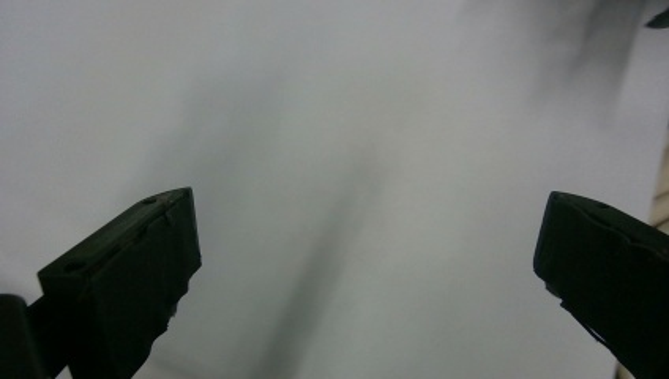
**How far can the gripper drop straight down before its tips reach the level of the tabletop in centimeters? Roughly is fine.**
To bring its tips level with the tabletop, the hand must descend 10 cm.

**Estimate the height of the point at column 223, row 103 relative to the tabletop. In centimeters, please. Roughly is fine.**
Relative to the tabletop, the height of the point at column 223, row 103 is 0 cm.

